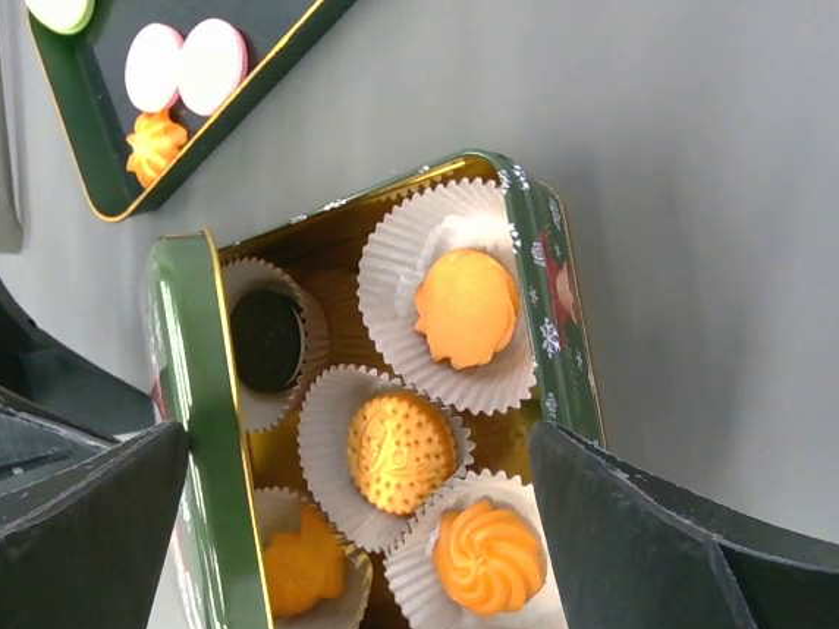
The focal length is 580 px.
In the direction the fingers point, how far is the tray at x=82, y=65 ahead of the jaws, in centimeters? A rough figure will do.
29 cm

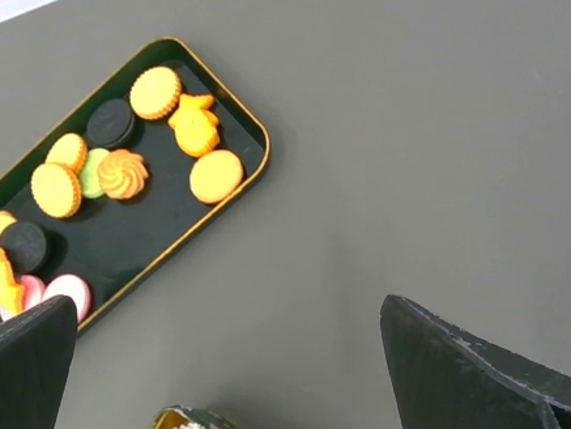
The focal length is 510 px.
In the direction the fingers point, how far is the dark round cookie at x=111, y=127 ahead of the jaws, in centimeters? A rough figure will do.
28 cm

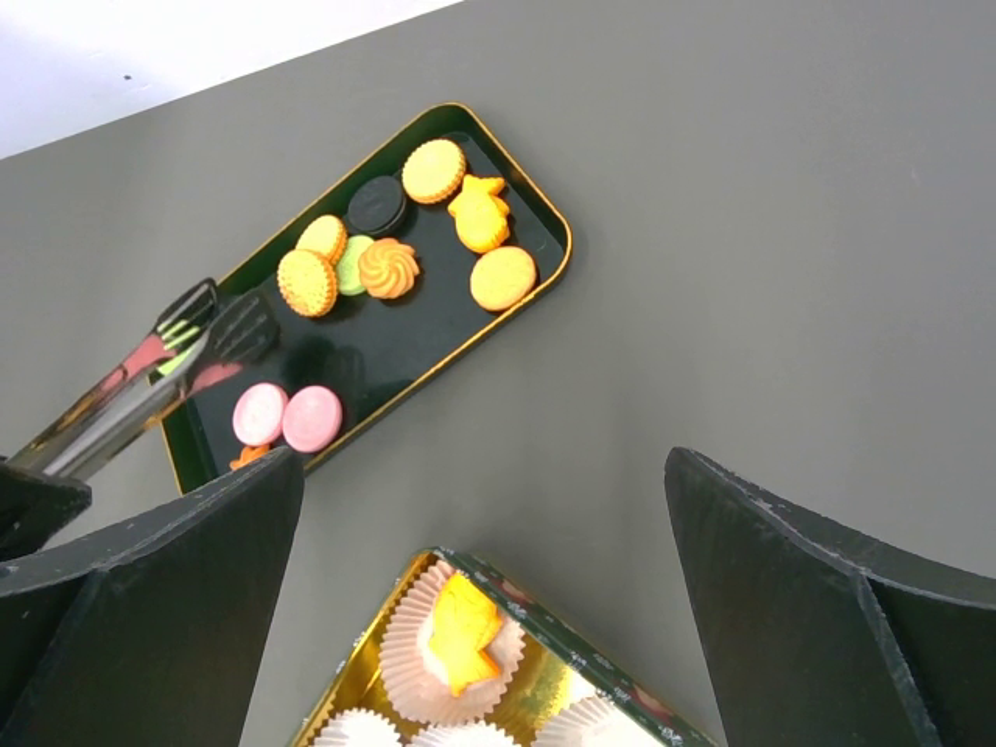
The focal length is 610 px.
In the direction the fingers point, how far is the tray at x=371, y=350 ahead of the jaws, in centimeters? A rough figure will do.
20 cm

